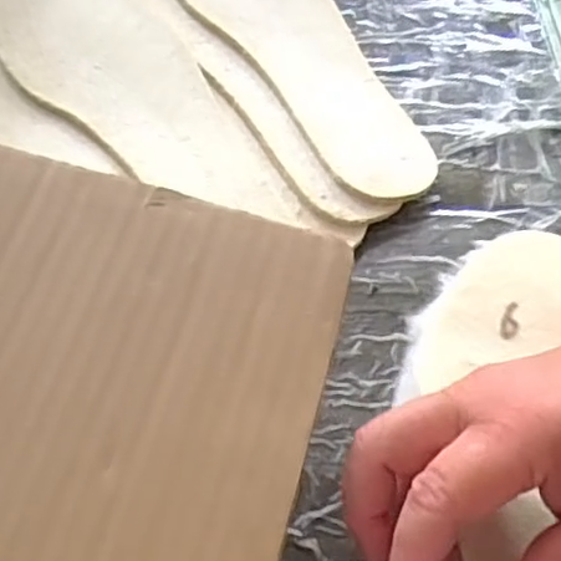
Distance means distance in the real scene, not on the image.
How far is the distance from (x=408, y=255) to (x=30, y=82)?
22.4 centimetres

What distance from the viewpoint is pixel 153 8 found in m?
0.461

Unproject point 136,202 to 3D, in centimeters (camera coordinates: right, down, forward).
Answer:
(-5.5, -3.0, 28.9)

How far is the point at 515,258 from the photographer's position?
37.9cm

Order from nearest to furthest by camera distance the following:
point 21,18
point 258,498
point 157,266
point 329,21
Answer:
point 258,498
point 157,266
point 21,18
point 329,21

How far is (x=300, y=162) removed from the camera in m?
0.416

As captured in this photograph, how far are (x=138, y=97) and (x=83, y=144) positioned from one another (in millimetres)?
46

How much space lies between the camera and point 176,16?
463 mm

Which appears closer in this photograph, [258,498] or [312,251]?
[258,498]

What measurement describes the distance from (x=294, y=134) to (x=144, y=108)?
0.083 metres

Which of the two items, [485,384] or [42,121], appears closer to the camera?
[485,384]

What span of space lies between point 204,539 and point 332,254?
112mm

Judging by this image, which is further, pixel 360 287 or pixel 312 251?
pixel 360 287

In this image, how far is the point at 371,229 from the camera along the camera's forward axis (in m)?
0.411

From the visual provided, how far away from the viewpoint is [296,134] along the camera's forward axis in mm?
427

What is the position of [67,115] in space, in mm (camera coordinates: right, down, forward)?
(-113, -88, 403)

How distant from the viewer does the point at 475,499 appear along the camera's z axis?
0.767 feet

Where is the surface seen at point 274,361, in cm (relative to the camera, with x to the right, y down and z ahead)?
(-0.2, 2.8, 26.8)

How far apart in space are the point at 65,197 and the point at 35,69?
0.529 feet

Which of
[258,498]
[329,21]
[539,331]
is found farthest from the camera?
[329,21]

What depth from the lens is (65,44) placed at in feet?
1.402

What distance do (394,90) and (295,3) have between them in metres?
0.089

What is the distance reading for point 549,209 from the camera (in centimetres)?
42.6
